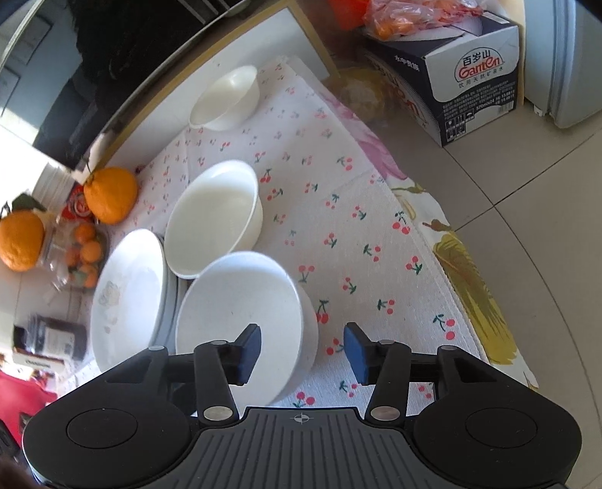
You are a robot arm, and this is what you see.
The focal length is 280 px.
**Say which is nearer to the lens: the spot at pixel (474, 225) or the spot at pixel (409, 203).
(1) the spot at pixel (409, 203) (2) the spot at pixel (474, 225)**
(1) the spot at pixel (409, 203)

**depth check: the spot at pixel (385, 199) beyond the spot at pixel (351, 57)?
(1) No (2) Yes**
(1) No

**The spot at pixel (427, 168) is how far from the camera?
(1) 53.9 cm (2) 100.2 cm**
(1) 53.9 cm

**Estimate the true distance between the spot at pixel (351, 57) and the spot at pixel (409, 203).
(1) 96.2 cm (2) 58.2 cm**
(2) 58.2 cm

**what depth is the spot at pixel (324, 295) at
(1) 7.6 cm (2) 20.4 cm (3) 12.5 cm**
(2) 20.4 cm

